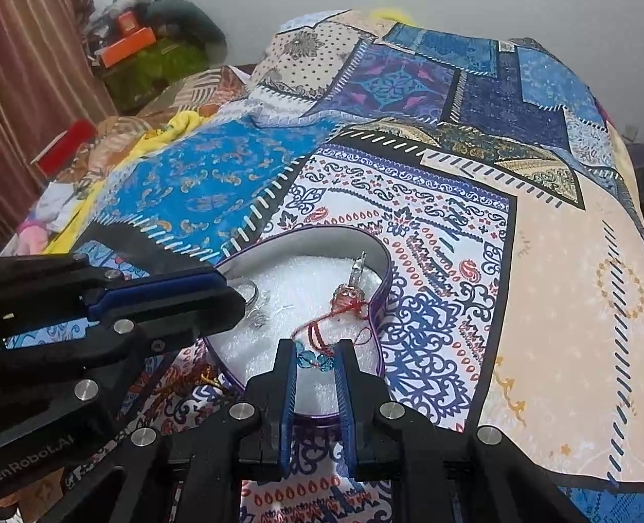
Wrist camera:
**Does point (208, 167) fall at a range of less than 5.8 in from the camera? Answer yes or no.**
No

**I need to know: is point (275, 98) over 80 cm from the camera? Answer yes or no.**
No

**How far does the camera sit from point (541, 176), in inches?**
9.2

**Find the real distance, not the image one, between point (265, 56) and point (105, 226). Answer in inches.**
20.4

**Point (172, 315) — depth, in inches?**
3.8

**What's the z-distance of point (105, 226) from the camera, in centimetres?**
26.5

